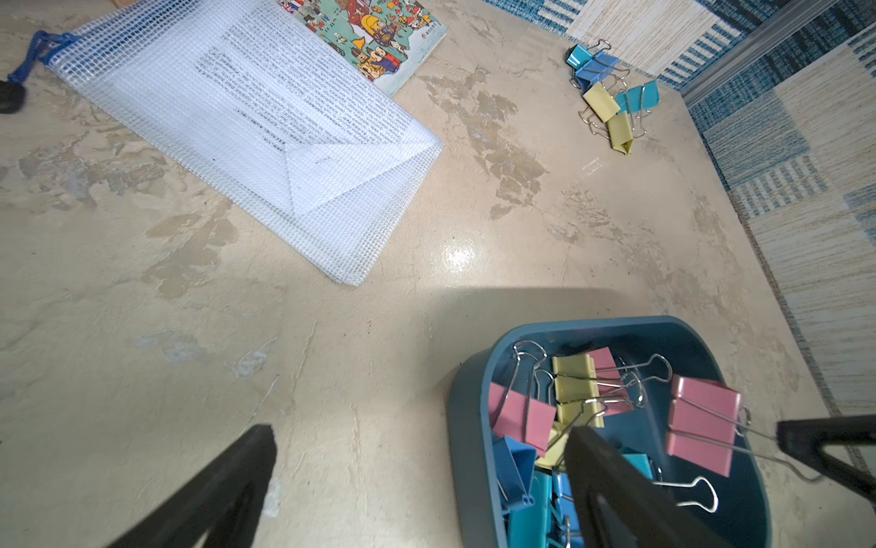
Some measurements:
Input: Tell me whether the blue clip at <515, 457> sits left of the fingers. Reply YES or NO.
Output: NO.
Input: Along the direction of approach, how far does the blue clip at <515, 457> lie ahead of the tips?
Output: Approx. 59 mm.
